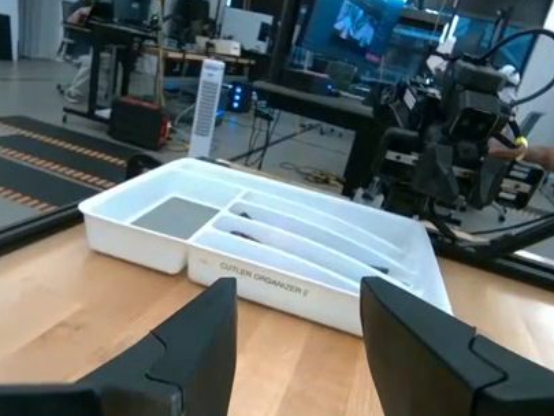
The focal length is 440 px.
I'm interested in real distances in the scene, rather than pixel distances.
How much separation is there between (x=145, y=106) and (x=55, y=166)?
1086mm

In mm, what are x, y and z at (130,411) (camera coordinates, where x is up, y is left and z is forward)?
(-18, 13, 38)

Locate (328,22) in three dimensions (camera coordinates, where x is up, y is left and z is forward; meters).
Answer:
(0.516, -0.143, 1.258)

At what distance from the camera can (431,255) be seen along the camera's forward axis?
55.0 centimetres

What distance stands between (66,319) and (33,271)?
0.085m

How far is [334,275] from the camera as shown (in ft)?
1.495

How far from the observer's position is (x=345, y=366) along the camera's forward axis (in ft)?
1.277

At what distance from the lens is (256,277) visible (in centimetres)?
42.4

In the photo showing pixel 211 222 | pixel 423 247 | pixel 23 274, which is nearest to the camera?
pixel 23 274

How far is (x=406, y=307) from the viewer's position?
0.087 meters

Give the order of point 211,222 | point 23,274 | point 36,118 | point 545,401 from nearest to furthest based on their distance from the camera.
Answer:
point 545,401 → point 23,274 → point 211,222 → point 36,118

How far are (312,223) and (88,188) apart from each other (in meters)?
2.491

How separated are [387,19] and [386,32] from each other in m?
0.052

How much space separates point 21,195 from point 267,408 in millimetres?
2564

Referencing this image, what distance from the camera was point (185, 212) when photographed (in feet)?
2.029

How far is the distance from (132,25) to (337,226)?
13.063 feet

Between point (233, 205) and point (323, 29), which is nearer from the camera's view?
point (233, 205)

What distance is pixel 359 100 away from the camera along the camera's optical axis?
1.397 metres

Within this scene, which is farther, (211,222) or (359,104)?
(359,104)

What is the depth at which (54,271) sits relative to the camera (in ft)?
1.391

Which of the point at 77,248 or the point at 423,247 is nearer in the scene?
the point at 77,248

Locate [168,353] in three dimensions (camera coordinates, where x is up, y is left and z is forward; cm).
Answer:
(-2.2, 1.6, 6.5)

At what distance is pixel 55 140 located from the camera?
3.500m
